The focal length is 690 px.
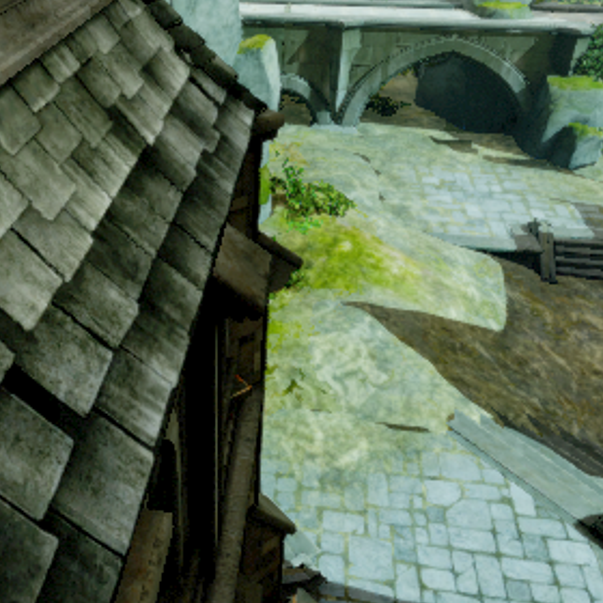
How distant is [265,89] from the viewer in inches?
810

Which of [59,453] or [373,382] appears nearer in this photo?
[59,453]

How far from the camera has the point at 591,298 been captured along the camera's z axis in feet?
76.8

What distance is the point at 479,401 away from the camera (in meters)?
18.0

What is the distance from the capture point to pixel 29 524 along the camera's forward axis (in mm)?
2425

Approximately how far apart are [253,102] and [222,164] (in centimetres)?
159

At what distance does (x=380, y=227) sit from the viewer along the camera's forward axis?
76.0ft

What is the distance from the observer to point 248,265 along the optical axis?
192 inches

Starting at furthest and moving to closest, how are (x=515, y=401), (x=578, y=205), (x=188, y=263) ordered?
1. (x=578, y=205)
2. (x=515, y=401)
3. (x=188, y=263)

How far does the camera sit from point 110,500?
278 cm

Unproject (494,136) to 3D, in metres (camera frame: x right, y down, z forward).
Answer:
(8.44, -7.53, 32.13)

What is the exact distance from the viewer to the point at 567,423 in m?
18.6

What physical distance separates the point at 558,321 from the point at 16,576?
21645 millimetres

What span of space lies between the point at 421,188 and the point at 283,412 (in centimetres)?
1368

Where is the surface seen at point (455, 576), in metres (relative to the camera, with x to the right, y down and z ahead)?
(2.74, 5.06, 13.73)

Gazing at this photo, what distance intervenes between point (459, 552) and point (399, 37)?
22.2 metres

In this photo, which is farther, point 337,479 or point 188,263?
point 337,479

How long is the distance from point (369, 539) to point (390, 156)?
19.2m

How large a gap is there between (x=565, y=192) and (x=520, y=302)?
7.57 metres

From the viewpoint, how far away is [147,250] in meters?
3.96

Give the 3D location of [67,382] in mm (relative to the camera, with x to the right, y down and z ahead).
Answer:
(-1029, 348, 2920)

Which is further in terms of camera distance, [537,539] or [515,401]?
[515,401]

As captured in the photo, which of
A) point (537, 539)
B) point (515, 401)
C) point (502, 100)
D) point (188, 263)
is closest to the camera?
point (188, 263)
